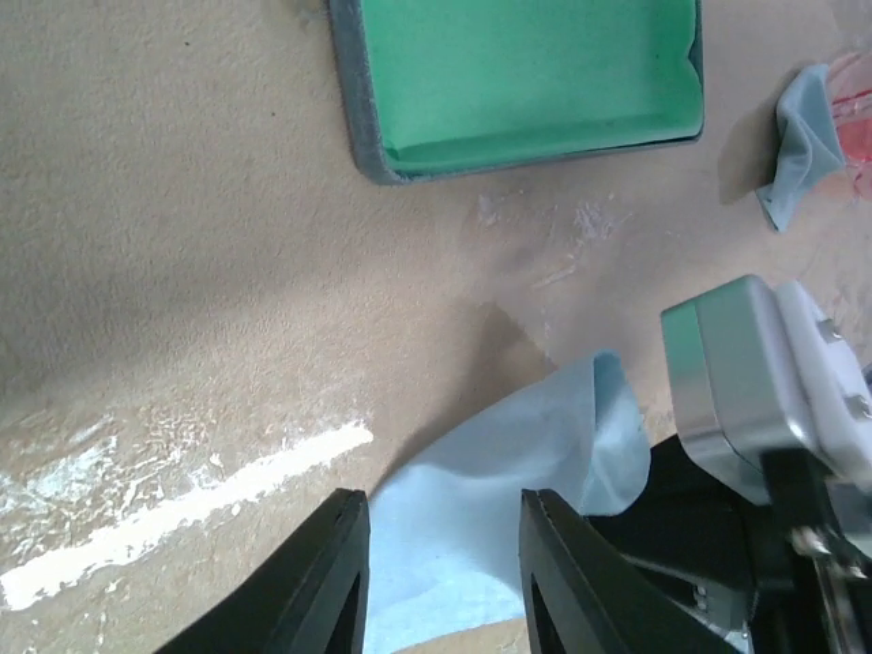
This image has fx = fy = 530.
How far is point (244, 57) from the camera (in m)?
0.13
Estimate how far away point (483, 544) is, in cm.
17.4
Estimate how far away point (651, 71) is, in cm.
21.8
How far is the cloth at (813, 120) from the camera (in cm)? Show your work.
Physical size: about 8.8 cm
Edge pixels: (793, 213), (826, 65)
Apparent size = sqrt((826 - 793)^2 + (213 - 65)^2) = 152 px
Distance from the camera = focal length * physical size / apparent size = 530 * 8.8 / 152 = 30.7 cm
